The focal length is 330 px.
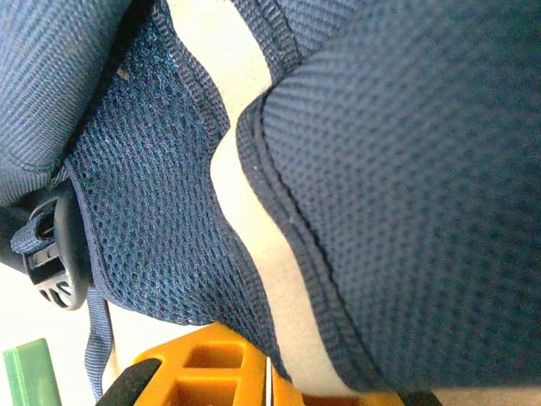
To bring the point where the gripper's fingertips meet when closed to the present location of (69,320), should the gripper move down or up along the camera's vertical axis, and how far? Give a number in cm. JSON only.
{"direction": "down", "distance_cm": 4.3}

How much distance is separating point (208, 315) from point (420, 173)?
0.06 metres

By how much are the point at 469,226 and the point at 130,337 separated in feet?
0.52

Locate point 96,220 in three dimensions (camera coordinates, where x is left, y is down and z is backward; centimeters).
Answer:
(4.7, 0.5, -9.1)

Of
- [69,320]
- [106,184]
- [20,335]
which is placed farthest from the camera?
[20,335]

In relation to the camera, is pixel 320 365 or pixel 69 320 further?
pixel 69 320

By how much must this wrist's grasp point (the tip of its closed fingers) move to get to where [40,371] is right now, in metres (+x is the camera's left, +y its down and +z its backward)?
(0.167, 0.091, -0.147)

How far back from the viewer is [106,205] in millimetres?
90

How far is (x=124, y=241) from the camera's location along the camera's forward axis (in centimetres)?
8.9

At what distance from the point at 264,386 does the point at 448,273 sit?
3.7 cm

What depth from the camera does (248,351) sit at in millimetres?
68

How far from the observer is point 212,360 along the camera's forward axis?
0.07 m

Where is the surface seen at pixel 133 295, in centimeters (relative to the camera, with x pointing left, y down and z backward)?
(3.5, 2.5, -8.6)

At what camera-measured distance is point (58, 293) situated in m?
0.11

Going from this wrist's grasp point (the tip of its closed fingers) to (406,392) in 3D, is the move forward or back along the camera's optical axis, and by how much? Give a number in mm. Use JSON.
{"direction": "back", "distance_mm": 41}

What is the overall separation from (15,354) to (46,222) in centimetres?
20.8

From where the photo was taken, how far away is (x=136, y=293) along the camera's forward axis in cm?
8.6

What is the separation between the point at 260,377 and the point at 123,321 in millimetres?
124

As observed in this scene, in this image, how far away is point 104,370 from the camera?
177 mm

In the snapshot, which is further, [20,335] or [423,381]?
[20,335]

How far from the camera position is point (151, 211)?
8.8 centimetres

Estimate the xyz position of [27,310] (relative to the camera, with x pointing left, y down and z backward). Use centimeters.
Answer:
(20.4, 9.3, -27.9)

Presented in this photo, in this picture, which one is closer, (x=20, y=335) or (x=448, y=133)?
(x=448, y=133)

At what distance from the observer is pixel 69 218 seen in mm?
98

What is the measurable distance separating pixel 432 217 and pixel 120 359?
17.6cm

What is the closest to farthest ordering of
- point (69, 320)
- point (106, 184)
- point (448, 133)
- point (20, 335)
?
point (448, 133)
point (106, 184)
point (69, 320)
point (20, 335)

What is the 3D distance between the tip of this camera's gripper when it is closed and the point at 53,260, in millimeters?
70
